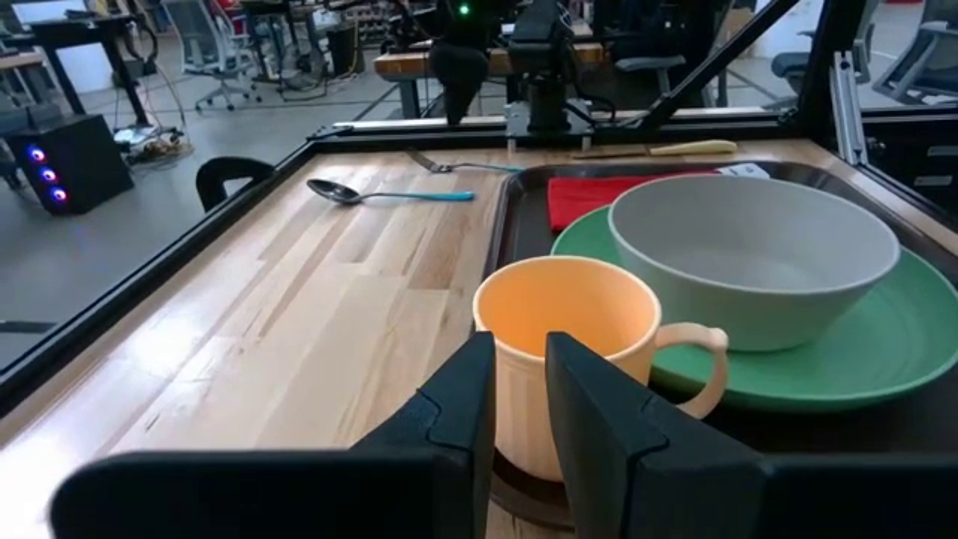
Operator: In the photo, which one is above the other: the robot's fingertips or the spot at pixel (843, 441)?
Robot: the robot's fingertips
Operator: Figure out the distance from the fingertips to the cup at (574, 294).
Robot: 0.152 m
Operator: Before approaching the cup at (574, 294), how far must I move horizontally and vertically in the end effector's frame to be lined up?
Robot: 0.038 m right, then 0.042 m down
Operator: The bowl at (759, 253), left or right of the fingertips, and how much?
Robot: 0.205 m right
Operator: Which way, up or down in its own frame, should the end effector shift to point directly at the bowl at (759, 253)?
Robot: down
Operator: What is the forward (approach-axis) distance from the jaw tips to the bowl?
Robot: 0.262 m
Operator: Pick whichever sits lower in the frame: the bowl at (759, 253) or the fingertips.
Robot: the fingertips
